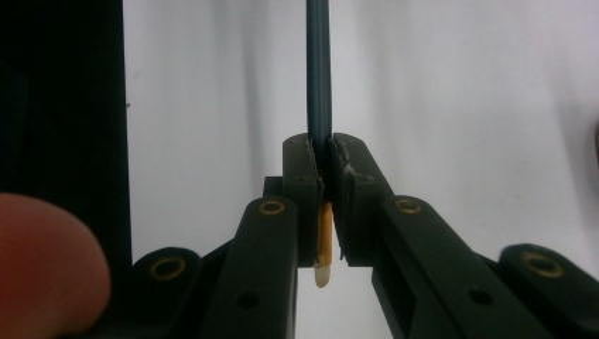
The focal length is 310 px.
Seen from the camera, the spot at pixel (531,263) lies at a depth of 6cm.
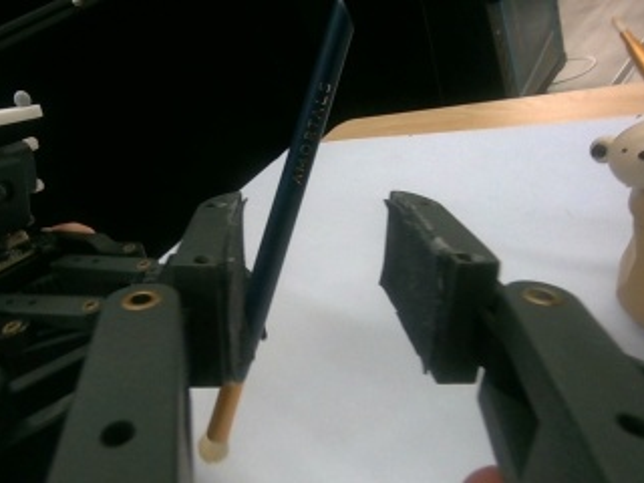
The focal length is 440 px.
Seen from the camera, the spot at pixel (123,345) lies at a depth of 6cm.
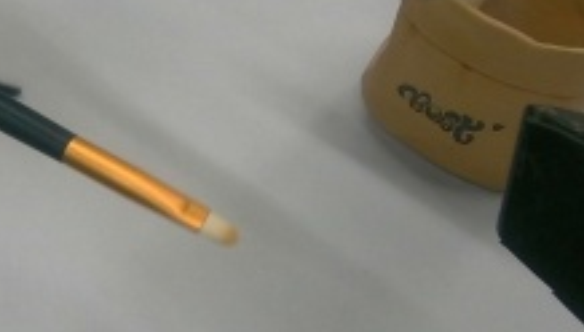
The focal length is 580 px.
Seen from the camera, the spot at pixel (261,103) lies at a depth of 27cm.
